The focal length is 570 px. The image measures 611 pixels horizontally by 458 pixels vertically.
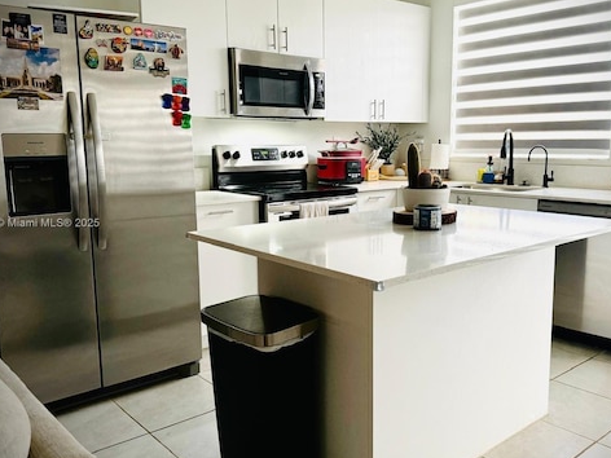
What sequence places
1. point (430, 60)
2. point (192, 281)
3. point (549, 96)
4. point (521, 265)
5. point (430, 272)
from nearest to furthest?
1. point (430, 272)
2. point (521, 265)
3. point (192, 281)
4. point (549, 96)
5. point (430, 60)

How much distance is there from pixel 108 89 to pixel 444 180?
2.94 meters

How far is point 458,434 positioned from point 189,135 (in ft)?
6.33

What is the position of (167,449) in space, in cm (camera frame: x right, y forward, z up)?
(-57, 243, -93)

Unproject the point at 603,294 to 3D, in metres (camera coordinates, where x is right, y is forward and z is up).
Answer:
(1.79, 3.27, -0.39)

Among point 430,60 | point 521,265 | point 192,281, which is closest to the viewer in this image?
point 521,265

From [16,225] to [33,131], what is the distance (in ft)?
1.38

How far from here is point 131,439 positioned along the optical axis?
2.53 metres

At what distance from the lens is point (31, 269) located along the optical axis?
2.64 m

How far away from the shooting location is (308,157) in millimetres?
4517

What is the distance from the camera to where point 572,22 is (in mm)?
3872

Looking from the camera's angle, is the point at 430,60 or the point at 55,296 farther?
the point at 430,60

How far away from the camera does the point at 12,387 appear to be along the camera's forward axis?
1.30m

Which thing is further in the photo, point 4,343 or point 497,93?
point 497,93

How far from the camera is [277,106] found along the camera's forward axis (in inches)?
153

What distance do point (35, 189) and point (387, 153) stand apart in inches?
120

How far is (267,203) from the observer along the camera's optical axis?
138 inches

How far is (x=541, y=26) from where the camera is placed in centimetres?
406

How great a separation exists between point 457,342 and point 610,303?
169 cm

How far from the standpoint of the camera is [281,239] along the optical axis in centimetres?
209

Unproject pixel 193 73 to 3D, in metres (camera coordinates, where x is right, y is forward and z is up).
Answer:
(-0.68, 3.51, 0.96)

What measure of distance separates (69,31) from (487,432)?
2.51m

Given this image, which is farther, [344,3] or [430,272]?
[344,3]
